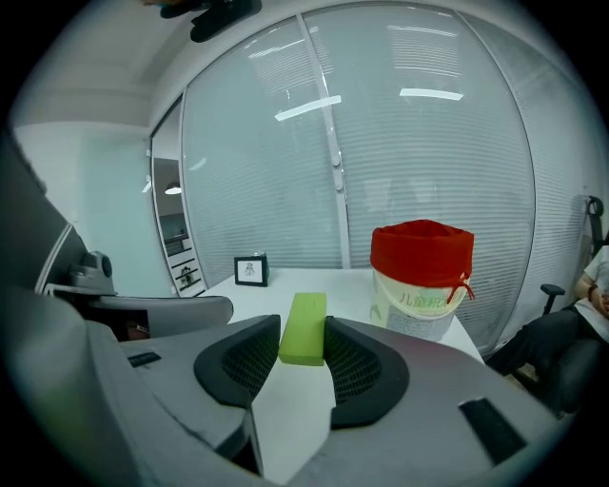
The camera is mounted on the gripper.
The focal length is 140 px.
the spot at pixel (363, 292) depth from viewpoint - 374mm
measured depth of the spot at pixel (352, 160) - 483mm
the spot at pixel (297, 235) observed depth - 635mm
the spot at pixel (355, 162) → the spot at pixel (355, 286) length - 444mm
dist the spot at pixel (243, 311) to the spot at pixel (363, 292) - 340mm
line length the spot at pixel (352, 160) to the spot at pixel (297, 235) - 382mm
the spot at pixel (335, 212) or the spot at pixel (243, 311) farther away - the spot at pixel (335, 212)
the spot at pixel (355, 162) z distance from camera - 481mm
